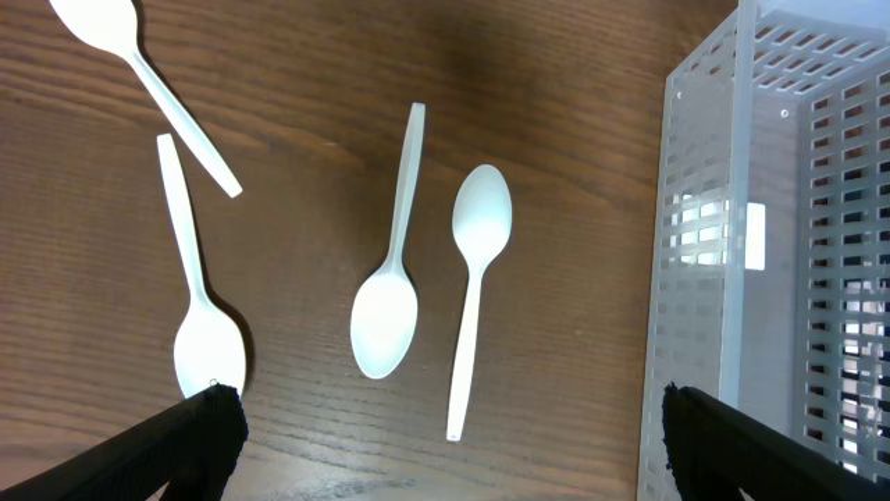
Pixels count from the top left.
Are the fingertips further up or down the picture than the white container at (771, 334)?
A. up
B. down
B
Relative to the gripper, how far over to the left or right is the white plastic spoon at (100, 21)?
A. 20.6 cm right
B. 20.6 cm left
B
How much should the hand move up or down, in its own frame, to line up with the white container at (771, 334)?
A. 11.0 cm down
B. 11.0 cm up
A
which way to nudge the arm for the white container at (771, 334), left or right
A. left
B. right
B
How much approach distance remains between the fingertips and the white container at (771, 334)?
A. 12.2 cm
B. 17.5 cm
B
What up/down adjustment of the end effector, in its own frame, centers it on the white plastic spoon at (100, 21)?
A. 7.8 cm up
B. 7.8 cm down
A
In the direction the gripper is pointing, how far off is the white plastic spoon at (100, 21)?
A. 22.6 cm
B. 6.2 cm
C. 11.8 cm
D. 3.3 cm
A
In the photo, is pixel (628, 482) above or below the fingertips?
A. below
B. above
A
